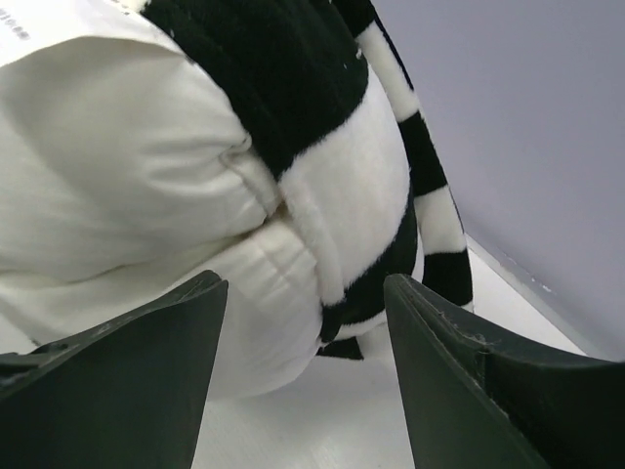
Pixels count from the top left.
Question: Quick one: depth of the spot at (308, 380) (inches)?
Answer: approximately 19.3 inches

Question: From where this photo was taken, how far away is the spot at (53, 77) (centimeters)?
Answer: approximately 11.0 centimeters

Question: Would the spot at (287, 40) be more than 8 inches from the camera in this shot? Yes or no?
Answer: no

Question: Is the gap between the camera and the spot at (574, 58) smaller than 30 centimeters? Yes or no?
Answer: no

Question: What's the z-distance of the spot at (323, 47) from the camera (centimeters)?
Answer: approximately 15.5 centimeters

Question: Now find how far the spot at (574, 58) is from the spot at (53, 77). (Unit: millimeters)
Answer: approximately 474 millimeters

